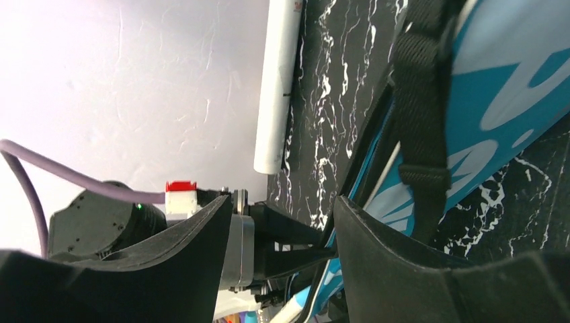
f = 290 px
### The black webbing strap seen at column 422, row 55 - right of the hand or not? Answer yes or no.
Yes.

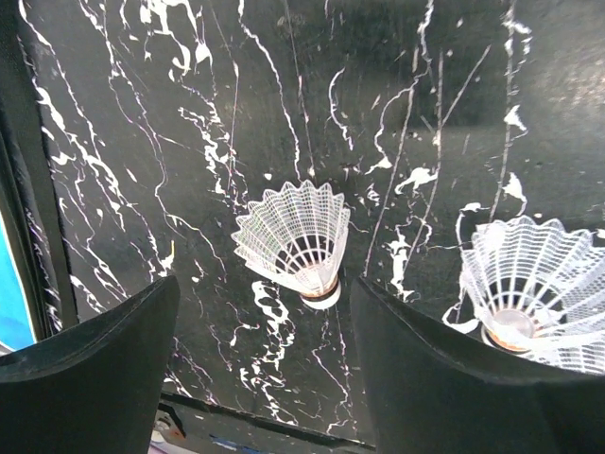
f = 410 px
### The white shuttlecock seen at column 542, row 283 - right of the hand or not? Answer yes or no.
Yes.

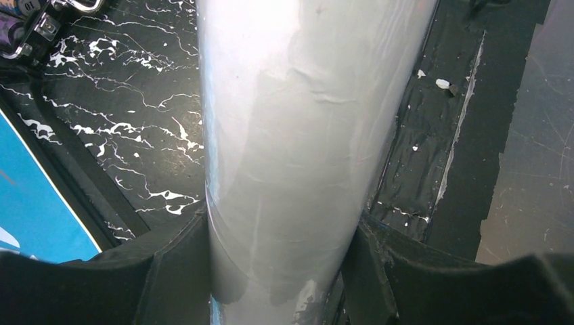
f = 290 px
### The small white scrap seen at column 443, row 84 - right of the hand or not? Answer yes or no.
Yes.

